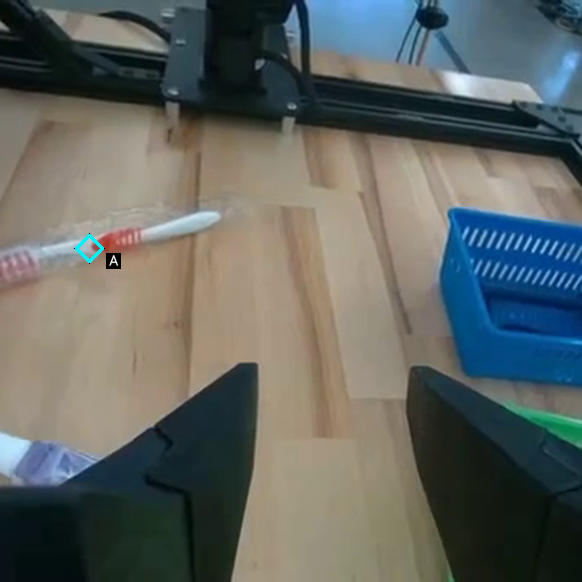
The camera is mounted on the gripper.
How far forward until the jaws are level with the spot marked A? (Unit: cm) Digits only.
23.6
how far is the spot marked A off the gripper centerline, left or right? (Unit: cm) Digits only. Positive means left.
14.5
